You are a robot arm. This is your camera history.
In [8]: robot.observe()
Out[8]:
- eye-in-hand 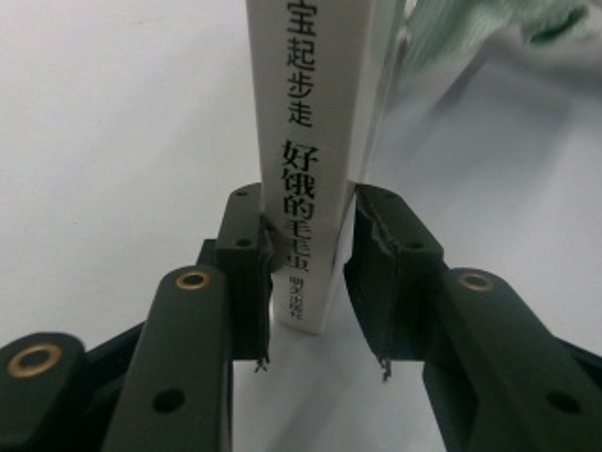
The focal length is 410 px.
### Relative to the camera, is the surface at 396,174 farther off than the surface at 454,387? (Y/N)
Y

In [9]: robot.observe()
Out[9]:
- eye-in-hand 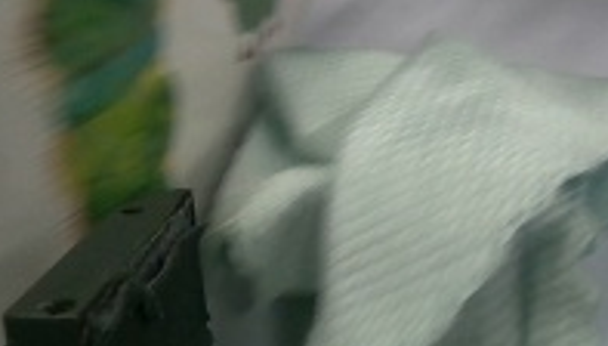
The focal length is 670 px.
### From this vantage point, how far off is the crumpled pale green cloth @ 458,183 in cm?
12.6 cm

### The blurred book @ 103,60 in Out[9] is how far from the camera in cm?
13.0 cm

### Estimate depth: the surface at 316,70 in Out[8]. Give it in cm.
6.0 cm

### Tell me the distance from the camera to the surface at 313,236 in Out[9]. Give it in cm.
14.1 cm

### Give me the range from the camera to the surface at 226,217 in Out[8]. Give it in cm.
8.8 cm

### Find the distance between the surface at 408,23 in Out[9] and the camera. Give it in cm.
23.7 cm

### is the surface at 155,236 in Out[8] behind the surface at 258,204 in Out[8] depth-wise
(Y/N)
Y

